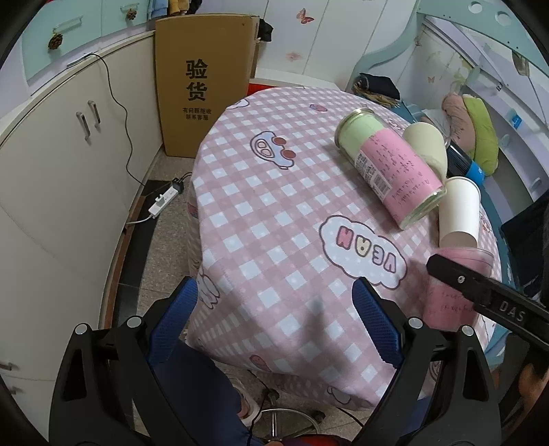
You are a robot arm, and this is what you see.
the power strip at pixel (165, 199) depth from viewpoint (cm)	93
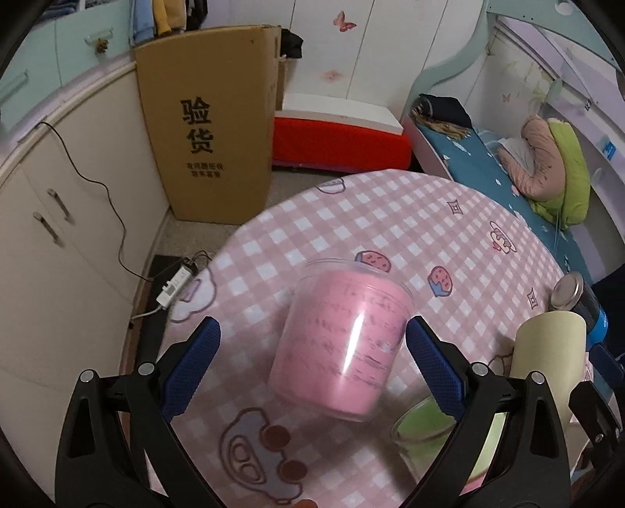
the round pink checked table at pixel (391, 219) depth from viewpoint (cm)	22
